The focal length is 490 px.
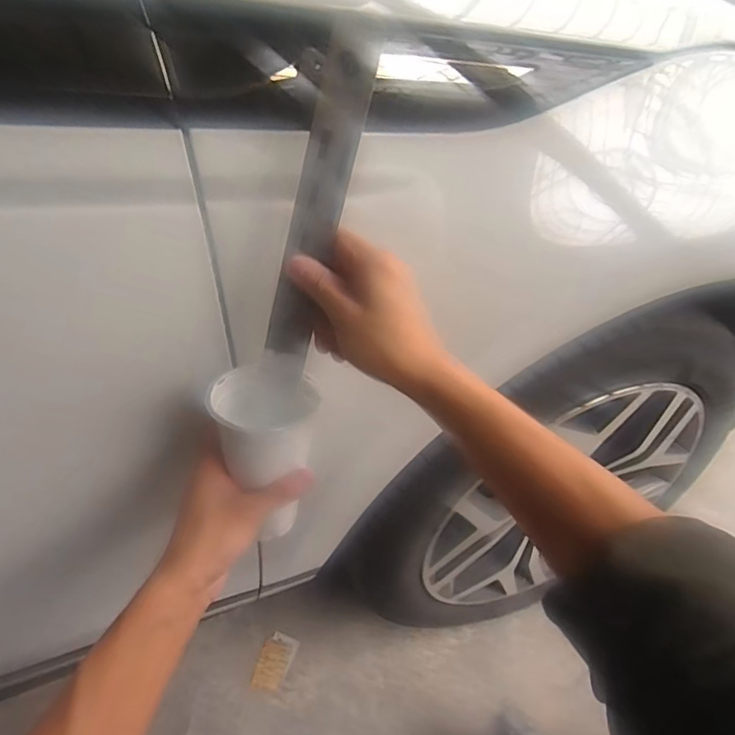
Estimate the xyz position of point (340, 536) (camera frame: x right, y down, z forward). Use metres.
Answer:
(-0.033, 0.206, 0.595)

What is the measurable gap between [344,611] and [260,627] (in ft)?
0.569

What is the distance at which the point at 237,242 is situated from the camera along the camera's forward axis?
357mm

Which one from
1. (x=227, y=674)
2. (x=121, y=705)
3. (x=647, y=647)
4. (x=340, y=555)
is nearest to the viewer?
(x=647, y=647)

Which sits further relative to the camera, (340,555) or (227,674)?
(227,674)

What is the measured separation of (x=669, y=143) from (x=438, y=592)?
94.9 cm

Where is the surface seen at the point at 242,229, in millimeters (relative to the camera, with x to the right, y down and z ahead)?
(-90, -100, 355)

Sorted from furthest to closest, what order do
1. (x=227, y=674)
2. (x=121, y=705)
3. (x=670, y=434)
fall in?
(x=227, y=674), (x=670, y=434), (x=121, y=705)

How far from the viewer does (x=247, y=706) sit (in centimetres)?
86.5

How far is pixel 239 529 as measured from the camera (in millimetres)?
351

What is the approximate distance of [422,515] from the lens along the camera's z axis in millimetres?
680

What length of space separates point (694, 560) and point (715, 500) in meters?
1.253

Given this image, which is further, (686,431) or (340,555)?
(686,431)

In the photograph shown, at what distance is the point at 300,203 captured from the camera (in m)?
0.320

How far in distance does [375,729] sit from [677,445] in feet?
2.383

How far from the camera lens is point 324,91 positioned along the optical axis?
0.297 metres

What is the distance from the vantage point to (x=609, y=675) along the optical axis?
253mm

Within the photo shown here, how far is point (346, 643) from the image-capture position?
966 millimetres

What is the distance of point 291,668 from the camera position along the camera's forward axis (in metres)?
0.916

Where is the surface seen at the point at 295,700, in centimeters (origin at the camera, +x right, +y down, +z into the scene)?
(-13.0, 59.7, 87.7)

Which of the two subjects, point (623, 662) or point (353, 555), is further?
point (353, 555)

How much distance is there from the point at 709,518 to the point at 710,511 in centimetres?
2.3

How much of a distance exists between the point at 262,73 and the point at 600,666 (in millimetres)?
398
